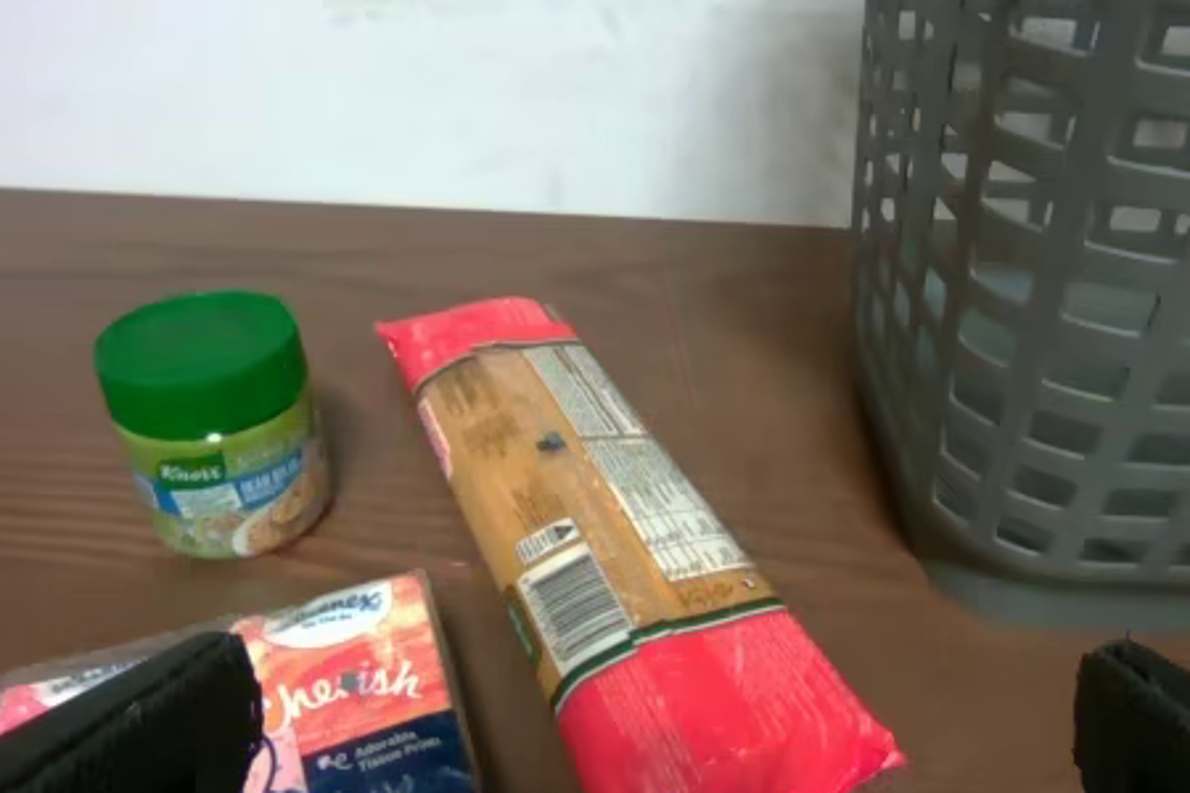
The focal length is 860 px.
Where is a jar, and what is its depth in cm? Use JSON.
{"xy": [199, 352], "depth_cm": 29.0}
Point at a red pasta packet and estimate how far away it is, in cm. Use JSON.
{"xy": [717, 725], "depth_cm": 24.1}
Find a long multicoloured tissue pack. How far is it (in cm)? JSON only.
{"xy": [363, 778], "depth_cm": 20.1}
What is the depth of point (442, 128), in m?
0.585
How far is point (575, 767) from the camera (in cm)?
26.0
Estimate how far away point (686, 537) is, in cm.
30.5
